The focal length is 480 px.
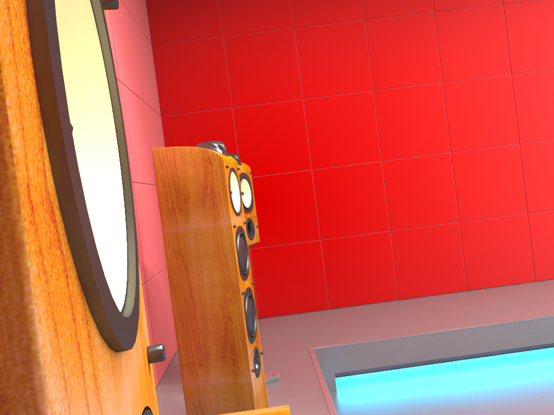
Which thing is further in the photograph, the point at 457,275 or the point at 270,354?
the point at 457,275

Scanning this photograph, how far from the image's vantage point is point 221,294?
1516 millimetres

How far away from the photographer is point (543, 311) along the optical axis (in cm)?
274

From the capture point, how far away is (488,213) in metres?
3.43

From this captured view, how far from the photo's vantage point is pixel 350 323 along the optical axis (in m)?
2.99

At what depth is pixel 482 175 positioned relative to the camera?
342cm

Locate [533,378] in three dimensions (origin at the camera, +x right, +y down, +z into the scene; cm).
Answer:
(132, 88, 246)

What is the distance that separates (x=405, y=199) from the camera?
3.41 m

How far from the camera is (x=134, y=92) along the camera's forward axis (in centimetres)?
263

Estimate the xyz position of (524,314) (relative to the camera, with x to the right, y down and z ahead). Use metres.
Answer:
(1.40, 0.61, 2.72)

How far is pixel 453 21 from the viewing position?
11.1 ft

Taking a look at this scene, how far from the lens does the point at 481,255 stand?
3434 millimetres

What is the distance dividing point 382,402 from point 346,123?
185 cm

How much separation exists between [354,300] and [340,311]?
0.16 m

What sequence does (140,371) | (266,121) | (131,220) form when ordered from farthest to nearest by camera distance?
(266,121), (131,220), (140,371)

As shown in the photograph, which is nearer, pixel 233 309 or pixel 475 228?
pixel 233 309

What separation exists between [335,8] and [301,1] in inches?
9.8

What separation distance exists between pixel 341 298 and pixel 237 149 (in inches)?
50.7

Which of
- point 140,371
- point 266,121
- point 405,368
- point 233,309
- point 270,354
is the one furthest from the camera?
point 266,121

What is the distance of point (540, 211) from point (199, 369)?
2909 mm

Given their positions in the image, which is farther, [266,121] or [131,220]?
[266,121]

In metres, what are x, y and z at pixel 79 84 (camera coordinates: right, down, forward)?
(-0.09, -0.05, 0.21)

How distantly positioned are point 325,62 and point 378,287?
163cm
